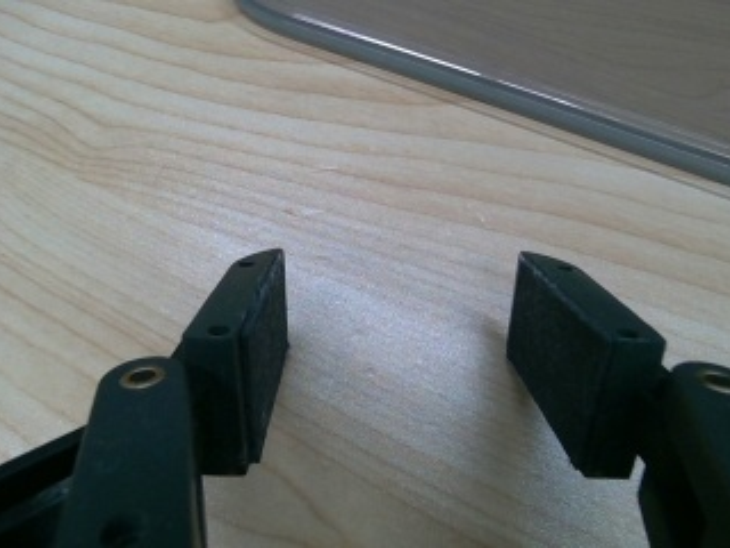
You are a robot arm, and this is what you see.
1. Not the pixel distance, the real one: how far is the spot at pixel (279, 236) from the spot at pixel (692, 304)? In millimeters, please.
Just about 98 millimeters.
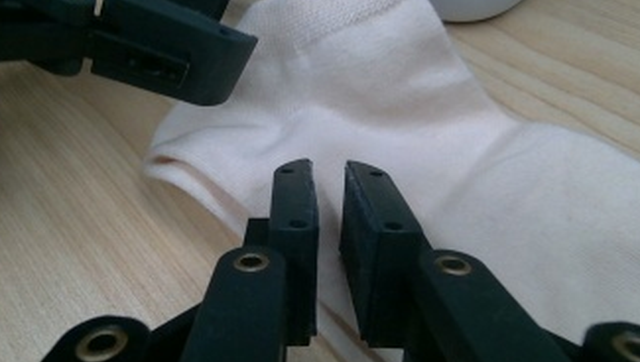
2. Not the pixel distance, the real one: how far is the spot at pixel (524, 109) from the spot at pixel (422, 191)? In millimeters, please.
Just about 58 millimeters.
